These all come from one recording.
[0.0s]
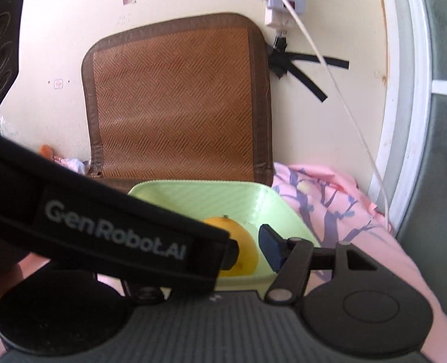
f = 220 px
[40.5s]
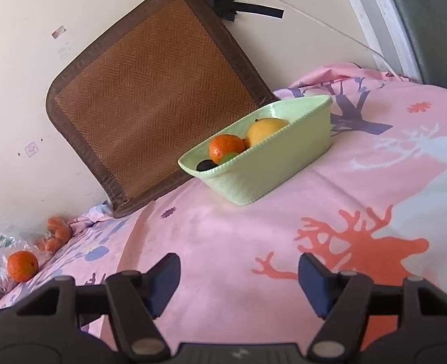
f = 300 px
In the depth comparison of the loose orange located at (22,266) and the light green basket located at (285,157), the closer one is the light green basket.
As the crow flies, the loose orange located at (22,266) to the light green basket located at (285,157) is 0.54 m.
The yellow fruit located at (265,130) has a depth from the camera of 0.32 m.
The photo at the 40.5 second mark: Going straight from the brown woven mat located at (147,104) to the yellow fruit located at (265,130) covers 0.33 m.
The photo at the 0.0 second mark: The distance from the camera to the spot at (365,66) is 0.35 m.
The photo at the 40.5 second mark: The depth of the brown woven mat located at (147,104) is 0.57 m.
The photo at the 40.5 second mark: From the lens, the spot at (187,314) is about 0.21 m away.
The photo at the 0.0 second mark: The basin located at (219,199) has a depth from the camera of 0.29 m.
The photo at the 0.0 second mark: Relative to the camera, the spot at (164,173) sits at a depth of 0.43 m.
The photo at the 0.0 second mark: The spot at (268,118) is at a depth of 0.39 m.
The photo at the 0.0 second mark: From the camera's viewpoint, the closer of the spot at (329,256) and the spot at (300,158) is the spot at (329,256).
